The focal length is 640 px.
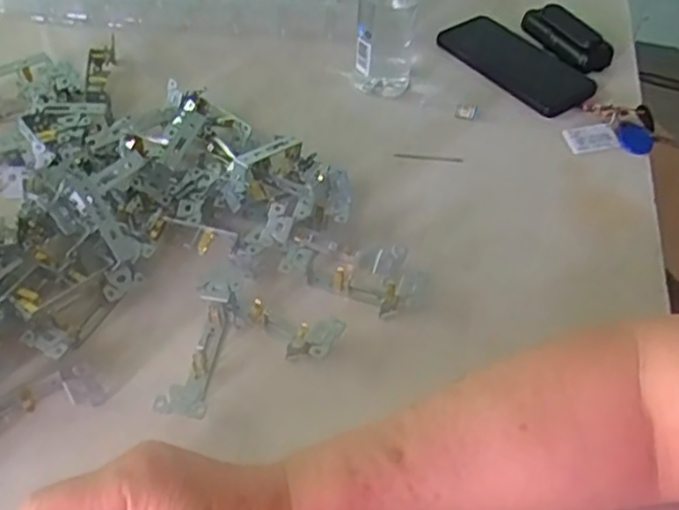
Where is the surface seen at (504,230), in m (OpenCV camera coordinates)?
(0.139, -0.021, 0.540)

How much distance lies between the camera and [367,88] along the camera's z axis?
64.9 centimetres

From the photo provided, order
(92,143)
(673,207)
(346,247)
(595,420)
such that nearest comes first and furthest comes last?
(595,420) < (346,247) < (92,143) < (673,207)

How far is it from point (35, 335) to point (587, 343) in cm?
34.5

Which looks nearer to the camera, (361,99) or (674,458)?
(674,458)

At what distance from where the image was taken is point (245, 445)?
39.2cm

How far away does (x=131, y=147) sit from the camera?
21.00 inches

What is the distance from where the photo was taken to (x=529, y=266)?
52.2 centimetres

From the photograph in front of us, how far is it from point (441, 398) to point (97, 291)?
251 mm

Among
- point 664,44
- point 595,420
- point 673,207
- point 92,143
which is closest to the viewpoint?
point 595,420

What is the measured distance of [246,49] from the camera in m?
0.68

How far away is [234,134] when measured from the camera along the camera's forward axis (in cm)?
57.2

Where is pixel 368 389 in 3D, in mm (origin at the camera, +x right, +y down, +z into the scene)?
(20, 89, 426)

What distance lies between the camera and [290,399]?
412mm

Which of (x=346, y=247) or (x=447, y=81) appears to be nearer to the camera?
(x=346, y=247)

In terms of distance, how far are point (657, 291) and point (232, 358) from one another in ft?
1.06

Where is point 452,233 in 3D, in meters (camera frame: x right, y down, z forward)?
(0.094, -0.018, 0.533)

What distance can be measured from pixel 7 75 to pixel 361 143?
0.34 m

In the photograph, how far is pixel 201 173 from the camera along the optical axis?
0.52 metres

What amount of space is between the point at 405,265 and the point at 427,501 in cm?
18.4

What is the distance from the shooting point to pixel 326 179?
504mm

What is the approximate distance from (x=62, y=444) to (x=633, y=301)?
41.5 centimetres

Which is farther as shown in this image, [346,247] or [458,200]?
[458,200]
